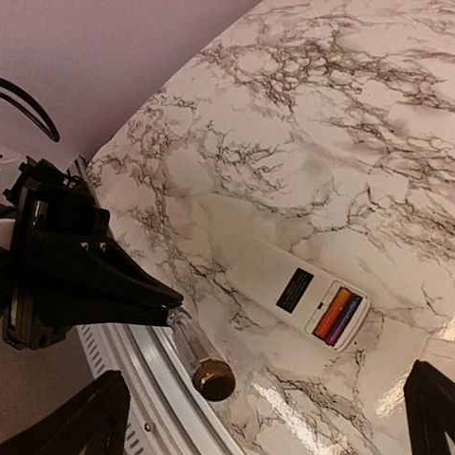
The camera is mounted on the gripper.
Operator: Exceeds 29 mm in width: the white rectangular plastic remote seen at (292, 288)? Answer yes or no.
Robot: yes
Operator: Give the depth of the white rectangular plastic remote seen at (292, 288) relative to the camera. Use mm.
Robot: approximately 270 mm
